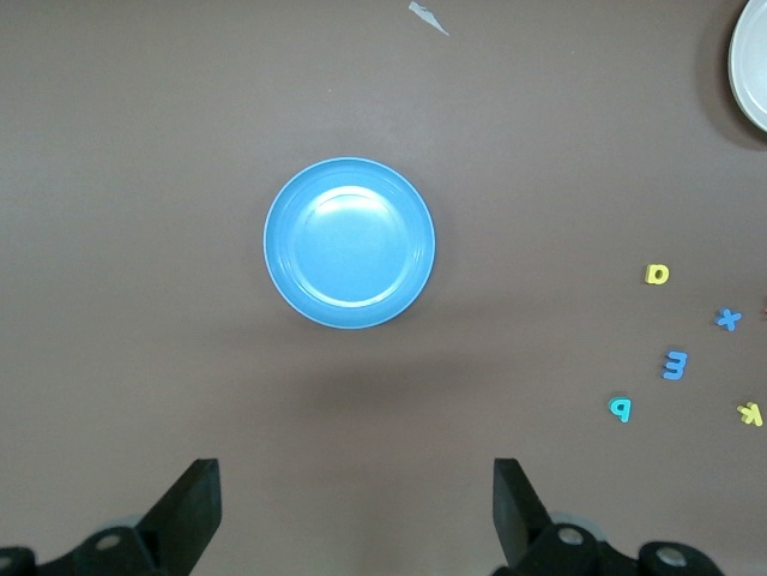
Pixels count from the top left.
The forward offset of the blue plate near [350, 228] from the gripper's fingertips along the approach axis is 40 cm.
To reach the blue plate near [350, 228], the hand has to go left.
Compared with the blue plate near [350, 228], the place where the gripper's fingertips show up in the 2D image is lower.
